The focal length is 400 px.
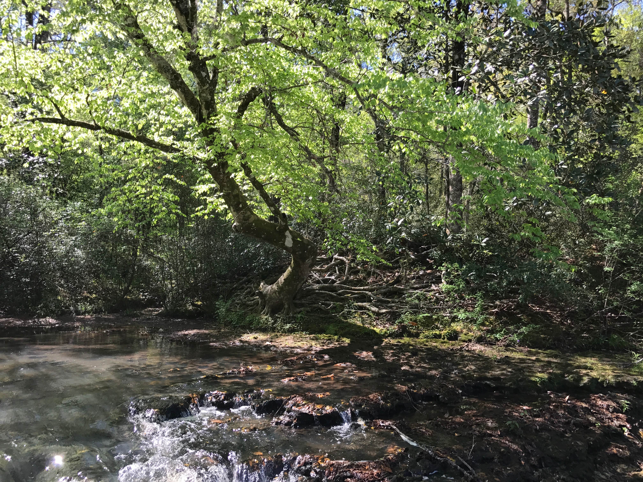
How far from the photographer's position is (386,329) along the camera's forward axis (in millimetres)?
10031

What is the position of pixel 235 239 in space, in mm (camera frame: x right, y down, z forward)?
(-2902, -35, 13531)

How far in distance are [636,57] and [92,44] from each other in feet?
64.1

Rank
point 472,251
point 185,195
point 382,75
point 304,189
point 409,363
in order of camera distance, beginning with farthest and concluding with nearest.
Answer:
point 185,195 → point 472,251 → point 304,189 → point 409,363 → point 382,75

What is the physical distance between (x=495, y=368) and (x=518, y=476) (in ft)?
11.1

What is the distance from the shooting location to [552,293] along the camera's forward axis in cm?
900

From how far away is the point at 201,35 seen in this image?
733cm

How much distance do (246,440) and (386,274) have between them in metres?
8.49

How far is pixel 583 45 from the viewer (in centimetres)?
609

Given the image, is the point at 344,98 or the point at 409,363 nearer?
the point at 409,363

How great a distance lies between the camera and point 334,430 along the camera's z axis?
482cm

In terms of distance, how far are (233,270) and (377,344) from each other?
6237mm

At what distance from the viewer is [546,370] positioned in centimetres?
700

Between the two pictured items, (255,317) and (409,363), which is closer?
(409,363)

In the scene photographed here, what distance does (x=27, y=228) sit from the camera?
12.1 metres

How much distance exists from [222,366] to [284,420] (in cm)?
275

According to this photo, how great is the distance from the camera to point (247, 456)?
4168mm

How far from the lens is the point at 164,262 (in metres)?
13.4

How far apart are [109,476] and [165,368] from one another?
11.8ft

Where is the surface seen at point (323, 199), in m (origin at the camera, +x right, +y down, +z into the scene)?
(0.06, -1.19, 11.52)

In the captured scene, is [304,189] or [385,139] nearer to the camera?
[385,139]

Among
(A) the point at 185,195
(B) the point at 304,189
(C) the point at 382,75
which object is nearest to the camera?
(C) the point at 382,75

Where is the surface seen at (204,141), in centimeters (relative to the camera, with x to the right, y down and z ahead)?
(-243, -207, 833)
